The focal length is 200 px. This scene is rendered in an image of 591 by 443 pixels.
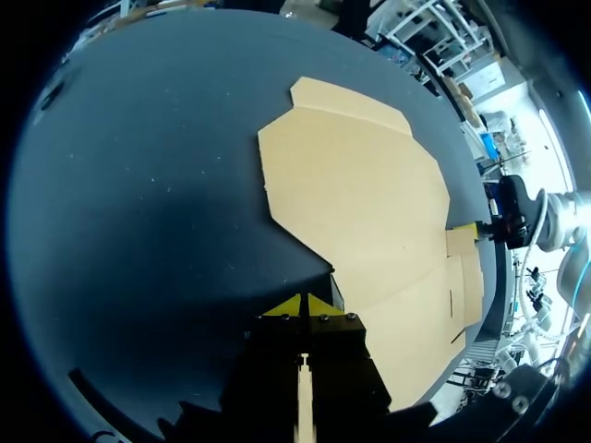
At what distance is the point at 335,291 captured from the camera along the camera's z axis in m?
0.132

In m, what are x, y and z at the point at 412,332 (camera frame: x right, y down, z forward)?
(0.114, 0.110, 0.160)

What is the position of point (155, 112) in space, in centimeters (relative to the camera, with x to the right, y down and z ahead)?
(-11.5, -9.0, 9.7)

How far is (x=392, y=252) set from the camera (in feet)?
0.534

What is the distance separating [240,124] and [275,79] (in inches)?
2.90

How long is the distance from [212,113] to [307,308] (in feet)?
0.497

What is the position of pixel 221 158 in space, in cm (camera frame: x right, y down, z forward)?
(-5.5, -4.6, 11.6)

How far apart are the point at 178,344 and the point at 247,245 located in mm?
78

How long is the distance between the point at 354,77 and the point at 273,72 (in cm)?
12.8

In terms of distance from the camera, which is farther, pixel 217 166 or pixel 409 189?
pixel 409 189

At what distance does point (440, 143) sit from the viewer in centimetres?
29.4

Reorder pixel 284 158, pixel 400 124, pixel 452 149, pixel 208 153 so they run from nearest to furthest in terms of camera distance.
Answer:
pixel 208 153
pixel 284 158
pixel 400 124
pixel 452 149

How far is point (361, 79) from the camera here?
21.5cm

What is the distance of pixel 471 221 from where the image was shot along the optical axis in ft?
0.974

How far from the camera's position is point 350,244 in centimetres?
14.4

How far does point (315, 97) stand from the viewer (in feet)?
0.530

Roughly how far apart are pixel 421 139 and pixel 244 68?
27.1 centimetres

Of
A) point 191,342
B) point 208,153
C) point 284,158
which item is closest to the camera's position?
point 191,342

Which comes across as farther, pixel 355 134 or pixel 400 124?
pixel 400 124

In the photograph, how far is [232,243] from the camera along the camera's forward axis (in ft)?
0.359

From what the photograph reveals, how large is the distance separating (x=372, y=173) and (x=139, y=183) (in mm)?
190

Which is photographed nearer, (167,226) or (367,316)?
(167,226)

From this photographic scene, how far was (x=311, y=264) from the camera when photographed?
0.129 m
